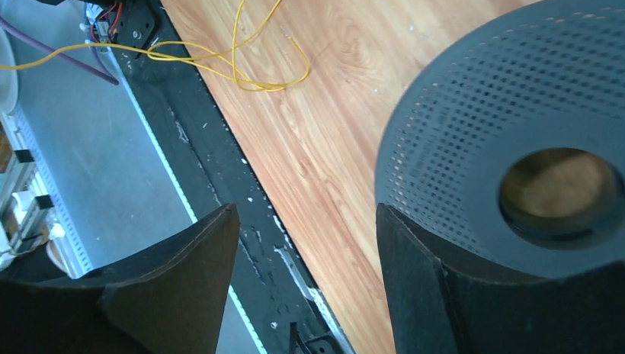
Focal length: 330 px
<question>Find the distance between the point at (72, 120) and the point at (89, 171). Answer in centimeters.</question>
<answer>9.5 centimeters.</answer>
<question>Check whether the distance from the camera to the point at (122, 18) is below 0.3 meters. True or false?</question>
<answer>False.</answer>
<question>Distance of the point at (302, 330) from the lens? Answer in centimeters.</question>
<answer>36.3 centimeters.</answer>
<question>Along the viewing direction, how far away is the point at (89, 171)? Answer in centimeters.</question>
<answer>55.7 centimeters.</answer>
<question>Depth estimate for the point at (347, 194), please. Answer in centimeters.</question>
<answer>30.8 centimeters.</answer>
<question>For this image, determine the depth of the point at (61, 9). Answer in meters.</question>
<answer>0.513 meters.</answer>
